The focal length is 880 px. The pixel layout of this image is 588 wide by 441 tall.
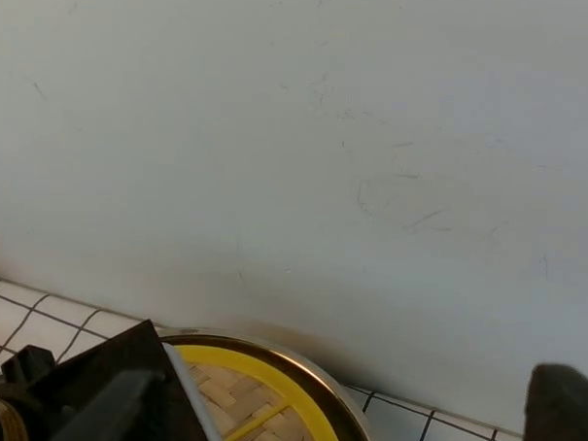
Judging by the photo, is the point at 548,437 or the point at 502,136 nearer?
the point at 548,437

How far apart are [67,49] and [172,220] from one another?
147 mm

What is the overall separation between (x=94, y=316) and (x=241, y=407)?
231 millimetres

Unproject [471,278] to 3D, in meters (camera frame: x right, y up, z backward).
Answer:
(0.114, -0.037, -0.562)

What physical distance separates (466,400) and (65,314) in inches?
13.45

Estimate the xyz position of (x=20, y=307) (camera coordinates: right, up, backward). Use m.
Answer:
(-0.233, -0.074, -0.764)

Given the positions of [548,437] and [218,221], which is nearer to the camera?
[548,437]

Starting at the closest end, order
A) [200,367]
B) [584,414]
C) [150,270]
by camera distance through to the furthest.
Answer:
[584,414], [200,367], [150,270]

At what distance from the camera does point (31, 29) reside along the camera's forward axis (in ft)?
1.798

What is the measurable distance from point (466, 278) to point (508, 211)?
7.0cm

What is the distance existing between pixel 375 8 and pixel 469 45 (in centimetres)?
5.1

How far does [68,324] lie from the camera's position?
2.459 ft

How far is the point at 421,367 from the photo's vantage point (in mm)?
654

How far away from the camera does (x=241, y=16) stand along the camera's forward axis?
48.1 cm

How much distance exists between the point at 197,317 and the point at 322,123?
0.261 m

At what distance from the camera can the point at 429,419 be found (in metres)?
0.673

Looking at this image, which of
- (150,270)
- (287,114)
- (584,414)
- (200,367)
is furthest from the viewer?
(150,270)

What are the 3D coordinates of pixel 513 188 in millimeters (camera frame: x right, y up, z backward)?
(124, 18, -495)

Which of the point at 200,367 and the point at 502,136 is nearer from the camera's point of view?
the point at 502,136

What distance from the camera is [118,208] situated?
651mm

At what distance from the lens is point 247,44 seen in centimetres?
49.2

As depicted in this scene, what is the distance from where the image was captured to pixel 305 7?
460 millimetres

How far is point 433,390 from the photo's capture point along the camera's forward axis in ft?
2.188
